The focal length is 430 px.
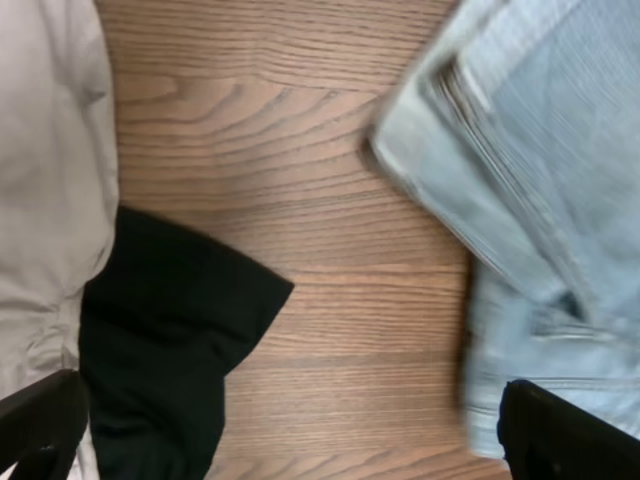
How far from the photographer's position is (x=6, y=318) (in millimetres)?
236

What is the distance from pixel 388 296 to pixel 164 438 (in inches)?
7.56

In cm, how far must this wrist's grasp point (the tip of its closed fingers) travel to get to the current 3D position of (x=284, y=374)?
24.3

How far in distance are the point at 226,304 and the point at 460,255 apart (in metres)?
0.180

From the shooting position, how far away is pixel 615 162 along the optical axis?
32.0 cm

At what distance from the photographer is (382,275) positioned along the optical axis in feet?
1.068

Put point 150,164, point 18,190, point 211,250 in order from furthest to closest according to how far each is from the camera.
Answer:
point 211,250 > point 150,164 > point 18,190

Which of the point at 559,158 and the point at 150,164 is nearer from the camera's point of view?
the point at 150,164

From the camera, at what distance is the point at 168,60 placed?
10.14 inches

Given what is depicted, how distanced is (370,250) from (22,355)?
0.234 meters

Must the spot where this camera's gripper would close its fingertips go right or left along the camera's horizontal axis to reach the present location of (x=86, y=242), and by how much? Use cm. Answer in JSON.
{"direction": "left", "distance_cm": 12.9}

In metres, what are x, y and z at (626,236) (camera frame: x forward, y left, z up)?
(0.334, -0.228, 0.002)

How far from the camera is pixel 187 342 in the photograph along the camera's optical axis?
295 millimetres

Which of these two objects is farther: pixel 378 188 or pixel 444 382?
pixel 444 382

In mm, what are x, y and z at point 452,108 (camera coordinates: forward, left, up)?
(278, -84, 83)

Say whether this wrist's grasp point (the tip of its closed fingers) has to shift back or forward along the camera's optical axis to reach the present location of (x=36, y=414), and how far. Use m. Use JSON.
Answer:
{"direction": "back", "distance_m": 0.020}

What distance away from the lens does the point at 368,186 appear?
1.004ft

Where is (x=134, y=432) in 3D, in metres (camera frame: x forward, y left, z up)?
(0.293, 0.130, -0.134)

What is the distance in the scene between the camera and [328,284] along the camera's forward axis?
1.041 ft

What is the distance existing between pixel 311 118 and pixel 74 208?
154mm

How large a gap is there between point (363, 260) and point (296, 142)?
98mm

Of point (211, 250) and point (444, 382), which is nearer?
point (211, 250)

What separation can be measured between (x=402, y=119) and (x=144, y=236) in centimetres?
18.9

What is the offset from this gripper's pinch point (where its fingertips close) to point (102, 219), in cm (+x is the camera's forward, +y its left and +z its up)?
(14.8, 12.0, 4.6)

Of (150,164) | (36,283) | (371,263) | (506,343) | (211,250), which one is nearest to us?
(36,283)

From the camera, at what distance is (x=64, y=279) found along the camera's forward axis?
0.807 feet

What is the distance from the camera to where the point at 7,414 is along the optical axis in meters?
0.068
